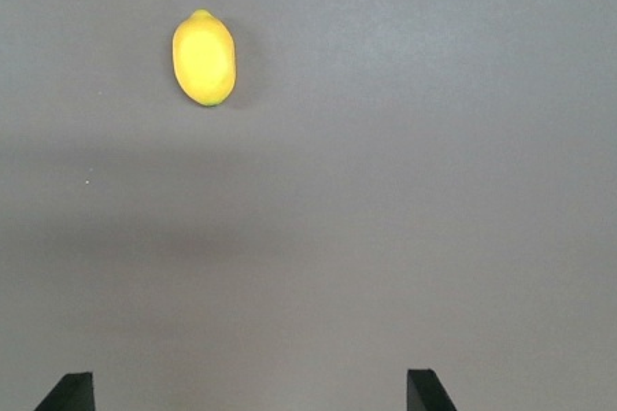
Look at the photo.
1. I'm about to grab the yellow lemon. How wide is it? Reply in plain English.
I'd estimate 61 mm.
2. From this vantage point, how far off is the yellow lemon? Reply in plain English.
Roughly 493 mm from the viewpoint.
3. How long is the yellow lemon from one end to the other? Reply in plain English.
About 90 mm.
